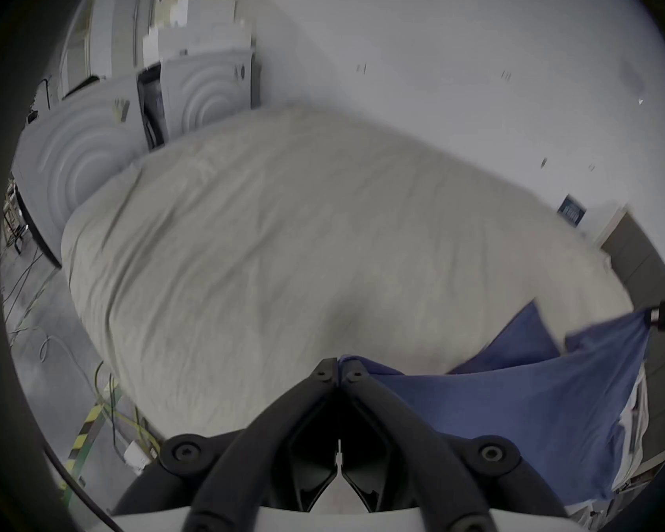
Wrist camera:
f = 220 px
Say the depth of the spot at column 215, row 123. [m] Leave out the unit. 0.715
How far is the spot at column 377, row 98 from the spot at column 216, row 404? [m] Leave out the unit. 1.213
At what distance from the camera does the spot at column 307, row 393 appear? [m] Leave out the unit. 0.078
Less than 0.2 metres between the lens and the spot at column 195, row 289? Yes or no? no
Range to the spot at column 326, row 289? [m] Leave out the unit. 0.303
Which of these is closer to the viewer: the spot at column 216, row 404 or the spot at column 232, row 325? spot at column 216, row 404
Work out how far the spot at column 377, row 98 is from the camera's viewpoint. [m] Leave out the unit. 0.861
